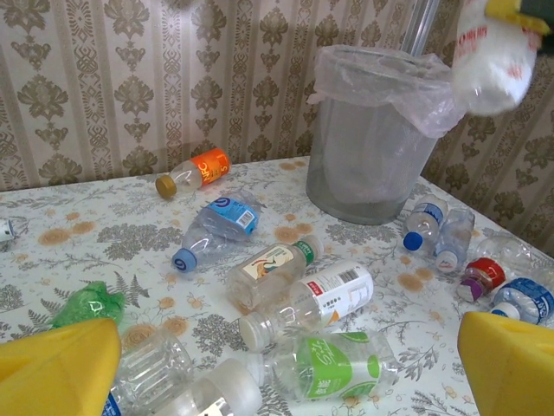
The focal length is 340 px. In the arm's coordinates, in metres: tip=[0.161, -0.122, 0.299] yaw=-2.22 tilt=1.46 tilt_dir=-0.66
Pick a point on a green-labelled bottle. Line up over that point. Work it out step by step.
Green-labelled bottle: at (333, 364)
Where the gripper would land: below the image
Error right in the image ≈ 0.084 m
Error up in the image ≈ 0.145 m
Image right, in the arm's axes = (cos(yaw), sin(yaw)) = (cos(-2.22), sin(-2.22)) = (-0.605, -0.797)
Image up, in the arm's axes = (-sin(yaw), cos(yaw)) = (0.797, -0.605)
Move = error right × image right + error up × image up = 0.084 × (-0.605, -0.797) + 0.145 × (0.797, -0.605) = (0.065, -0.155) m
Target = tip + move = (0.161, -0.122) + (0.065, -0.155) = (0.226, -0.277) m
Distance to move = √(0.065² + (-0.155)²) = 0.168 m
Lined up to begin with (within 0.02 m)? 0.168 ≥ 0.02, so no
